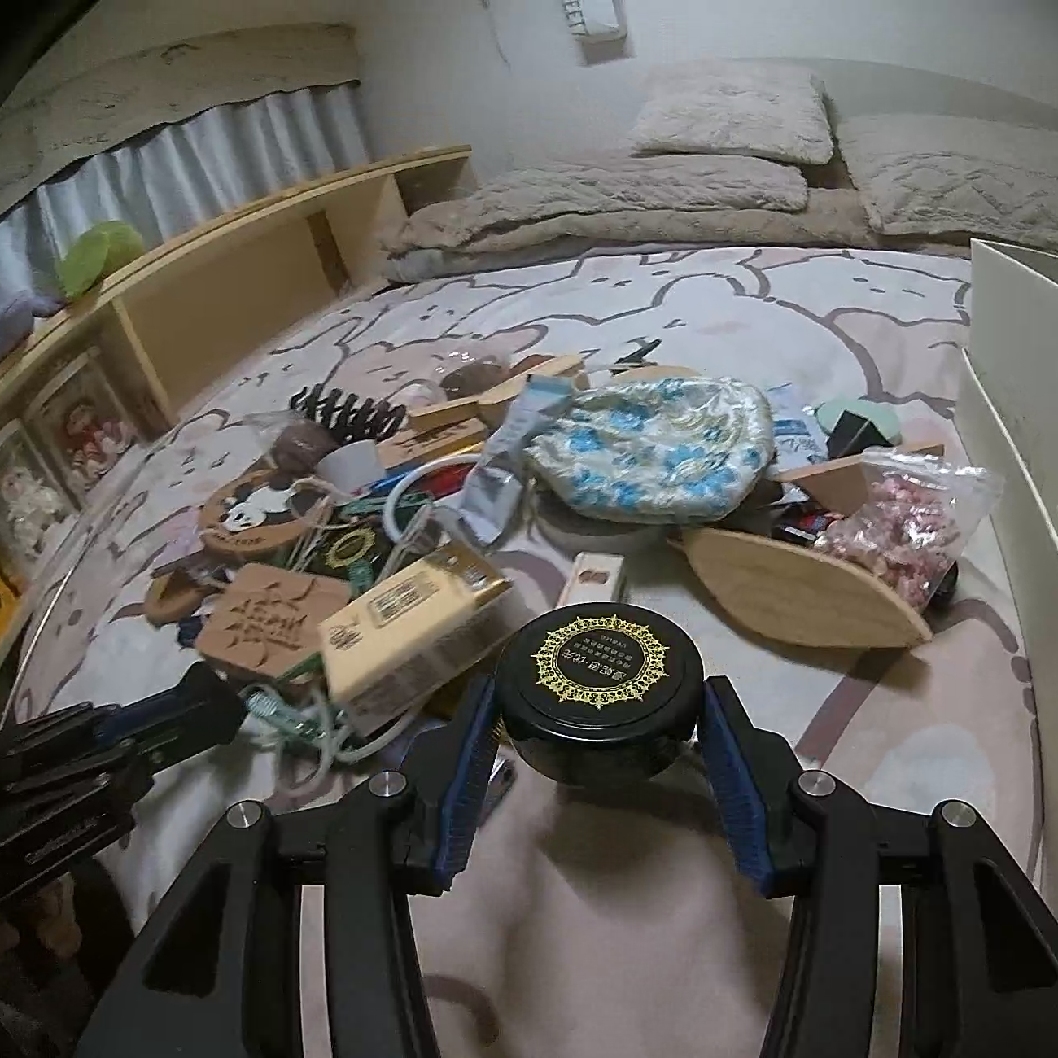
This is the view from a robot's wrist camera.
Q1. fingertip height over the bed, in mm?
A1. 34 mm

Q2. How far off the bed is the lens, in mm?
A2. 147 mm

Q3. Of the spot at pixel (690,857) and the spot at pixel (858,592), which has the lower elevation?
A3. the spot at pixel (690,857)

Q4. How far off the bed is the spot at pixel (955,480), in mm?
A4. 38 mm

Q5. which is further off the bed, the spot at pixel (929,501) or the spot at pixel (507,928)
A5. the spot at pixel (929,501)

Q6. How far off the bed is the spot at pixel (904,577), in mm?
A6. 20 mm

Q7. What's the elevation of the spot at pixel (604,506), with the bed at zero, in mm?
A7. 29 mm

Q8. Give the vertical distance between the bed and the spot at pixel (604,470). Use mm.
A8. 32 mm

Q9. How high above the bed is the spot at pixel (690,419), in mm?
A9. 35 mm

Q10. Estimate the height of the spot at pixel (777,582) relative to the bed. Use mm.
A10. 18 mm

